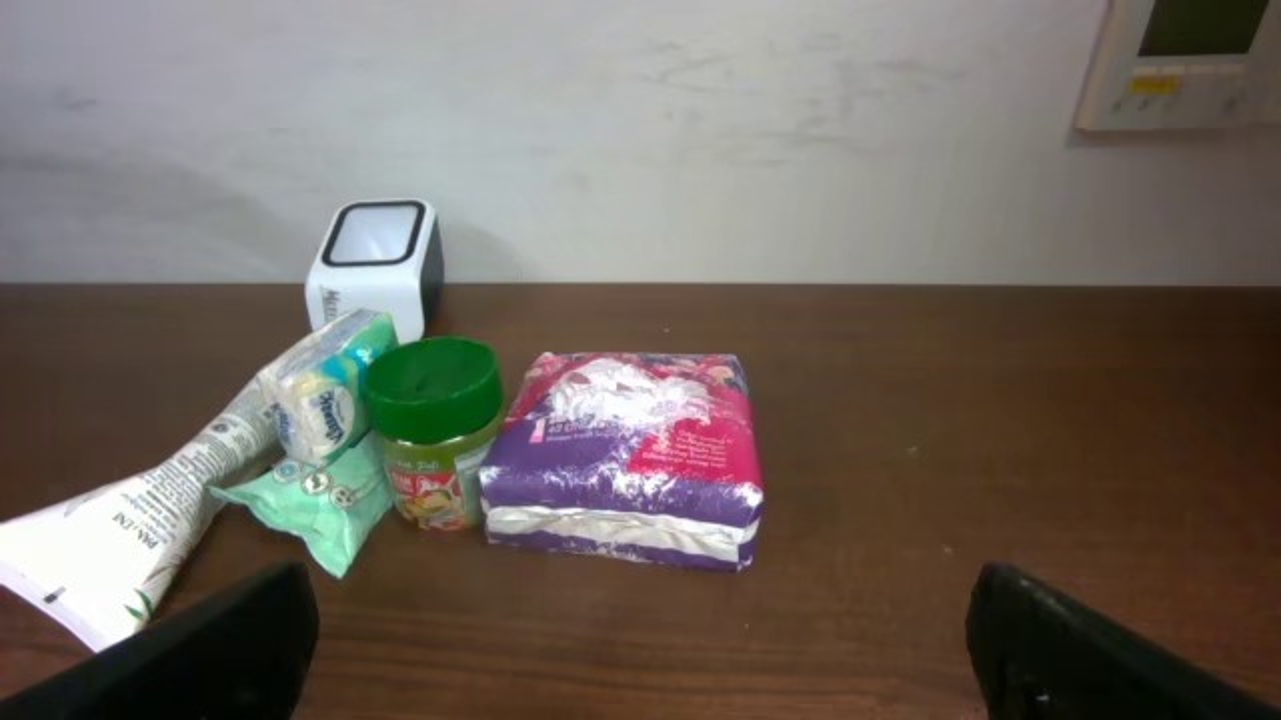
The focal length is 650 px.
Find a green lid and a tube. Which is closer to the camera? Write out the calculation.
Green lid: at (433, 387), depth ~ 31.0 cm
Tube: at (95, 551), depth ~ 27.7 cm
Comparison: 27.7 < 31.0
Answer: tube
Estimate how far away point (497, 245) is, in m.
0.625
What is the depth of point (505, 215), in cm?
60.9
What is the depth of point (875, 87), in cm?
53.7
